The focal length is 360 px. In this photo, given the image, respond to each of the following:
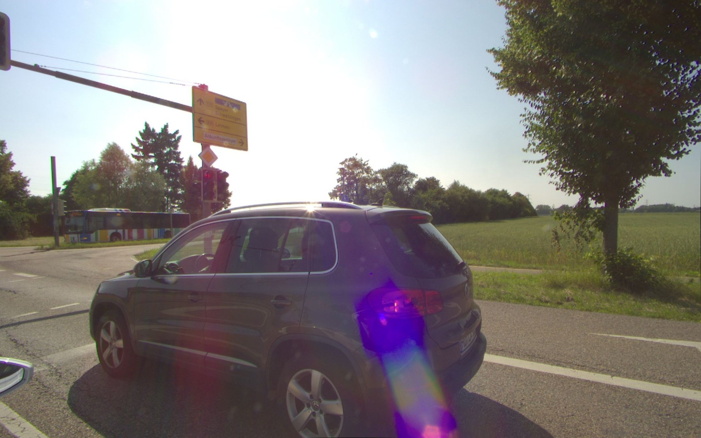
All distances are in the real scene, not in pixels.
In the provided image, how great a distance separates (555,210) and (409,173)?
1701 inches

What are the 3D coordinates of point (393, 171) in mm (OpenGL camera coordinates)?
(5689, 6993, -47798)

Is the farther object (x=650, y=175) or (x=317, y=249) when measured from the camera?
(x=650, y=175)

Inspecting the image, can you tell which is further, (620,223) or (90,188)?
(90,188)

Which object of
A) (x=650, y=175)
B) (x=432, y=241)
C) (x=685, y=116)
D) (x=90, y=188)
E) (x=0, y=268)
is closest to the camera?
(x=432, y=241)

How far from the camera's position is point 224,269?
9.63 feet

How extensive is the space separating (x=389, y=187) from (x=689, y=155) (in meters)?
41.2

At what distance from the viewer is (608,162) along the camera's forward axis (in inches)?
298

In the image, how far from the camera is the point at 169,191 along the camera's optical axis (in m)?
57.2

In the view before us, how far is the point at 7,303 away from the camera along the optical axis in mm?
7146

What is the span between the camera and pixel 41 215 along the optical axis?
62471 millimetres

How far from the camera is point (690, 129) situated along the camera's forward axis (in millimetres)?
7527

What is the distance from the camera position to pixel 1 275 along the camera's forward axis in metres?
11.3

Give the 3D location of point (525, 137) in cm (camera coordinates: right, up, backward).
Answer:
(469, 229, -964)

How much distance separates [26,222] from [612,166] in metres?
79.4

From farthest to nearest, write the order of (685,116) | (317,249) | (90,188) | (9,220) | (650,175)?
(9,220) → (90,188) → (650,175) → (685,116) → (317,249)

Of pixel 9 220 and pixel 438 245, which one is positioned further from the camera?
pixel 9 220

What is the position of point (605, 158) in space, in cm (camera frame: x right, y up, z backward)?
(539, 137, -759)

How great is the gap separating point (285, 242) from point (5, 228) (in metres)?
64.2

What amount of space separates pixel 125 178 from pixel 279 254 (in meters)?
52.7

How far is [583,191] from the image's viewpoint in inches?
330

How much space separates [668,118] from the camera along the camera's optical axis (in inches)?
278

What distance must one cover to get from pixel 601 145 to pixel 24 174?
2140 inches
